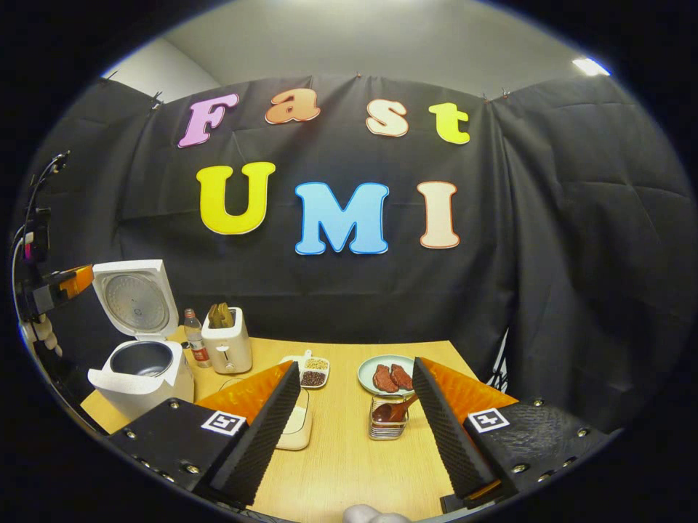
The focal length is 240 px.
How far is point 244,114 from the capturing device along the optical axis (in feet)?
2.441

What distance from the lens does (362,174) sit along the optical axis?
83.7 cm

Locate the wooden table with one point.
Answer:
(345, 465)

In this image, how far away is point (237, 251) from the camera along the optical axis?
0.832 m

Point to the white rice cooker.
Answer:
(139, 370)

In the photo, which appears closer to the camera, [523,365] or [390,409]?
[390,409]

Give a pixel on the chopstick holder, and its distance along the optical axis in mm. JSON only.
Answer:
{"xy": [386, 425], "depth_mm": 339}

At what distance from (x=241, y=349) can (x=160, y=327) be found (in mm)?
246

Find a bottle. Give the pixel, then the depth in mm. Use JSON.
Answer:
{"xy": [193, 336], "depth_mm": 538}

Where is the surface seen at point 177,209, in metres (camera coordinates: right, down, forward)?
(-0.715, -0.249, 0.766)

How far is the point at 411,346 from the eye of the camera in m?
0.772

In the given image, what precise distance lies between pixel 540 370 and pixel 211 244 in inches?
55.67

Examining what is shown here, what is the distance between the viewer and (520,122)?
679 mm

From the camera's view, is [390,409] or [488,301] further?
[488,301]

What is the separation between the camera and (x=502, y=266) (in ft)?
2.715

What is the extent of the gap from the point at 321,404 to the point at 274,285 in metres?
0.535

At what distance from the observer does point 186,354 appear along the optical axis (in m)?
0.610

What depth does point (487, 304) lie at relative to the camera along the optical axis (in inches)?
33.45

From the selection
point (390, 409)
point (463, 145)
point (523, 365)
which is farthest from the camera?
point (463, 145)

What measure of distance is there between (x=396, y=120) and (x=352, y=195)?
17.45 inches

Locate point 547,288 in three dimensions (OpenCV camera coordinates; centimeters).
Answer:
(73.9, 10.7, 64.1)

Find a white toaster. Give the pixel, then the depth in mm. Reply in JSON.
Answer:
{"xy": [225, 341], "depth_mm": 535}
